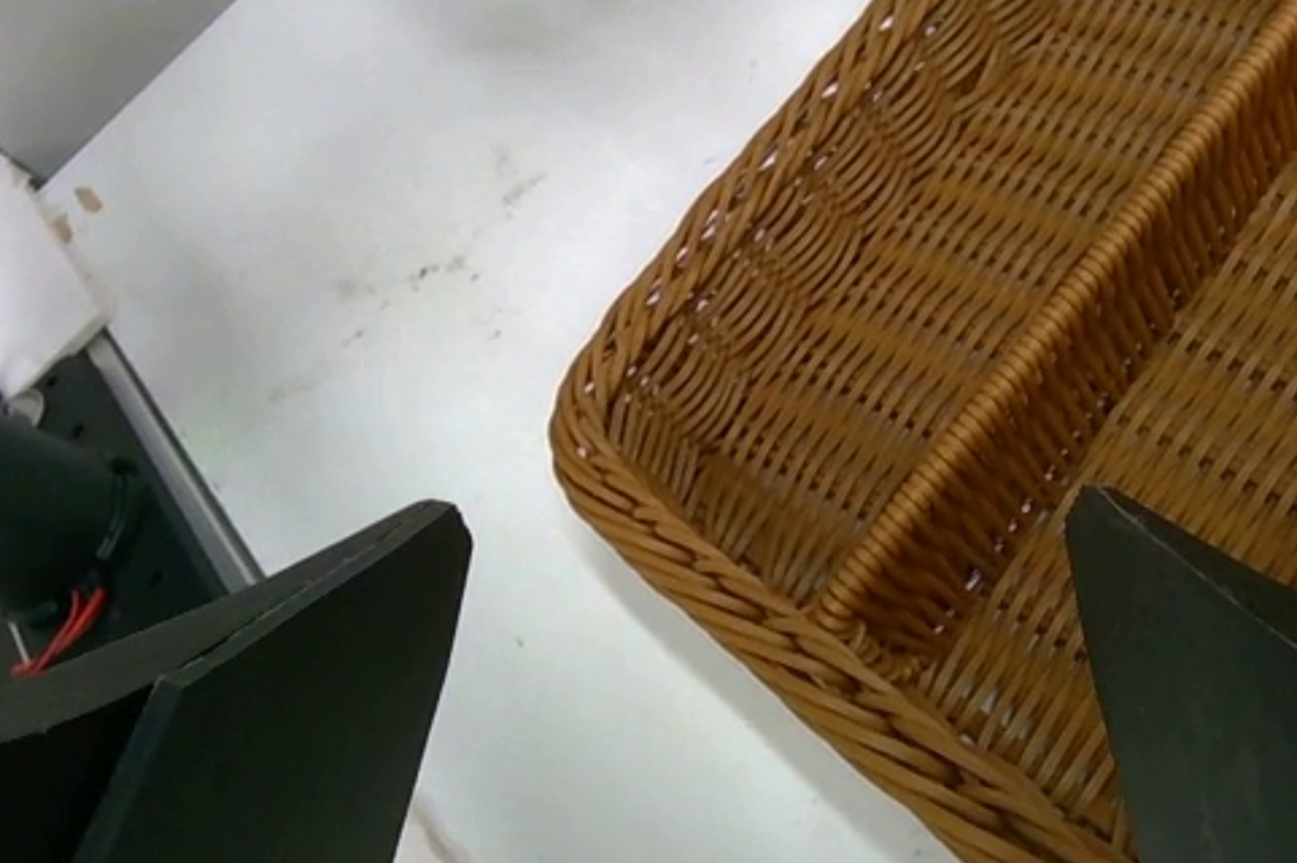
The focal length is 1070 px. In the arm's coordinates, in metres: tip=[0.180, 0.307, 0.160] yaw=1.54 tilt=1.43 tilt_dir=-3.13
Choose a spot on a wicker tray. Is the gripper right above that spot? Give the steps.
Wicker tray: pixel (1217, 190)
Going straight down, the gripper lands at: (975, 730)
Offset right in the image ≈ 0.081 m
Offset up in the image ≈ 0.118 m
Image right, in the arm's axes = (cos(yaw), sin(yaw)) = (cos(1.54), sin(1.54)) = (0.031, 1.000)
Image up, in the arm's axes = (-sin(yaw), cos(yaw)) = (-1.000, 0.031)
Move = offset right * image right + offset up * image up = 0.081 * (0.031, 1.000) + 0.118 * (-1.000, 0.031) = (-0.115, 0.085) m
Target = tip + move = (0.180, 0.307) + (-0.115, 0.085) = (0.065, 0.392) m
Length of the move = sqrt((-0.115)^2 + 0.085^2) = 0.143 m
Lined up (within 0.02 m)? 0.143 >= 0.02, so no
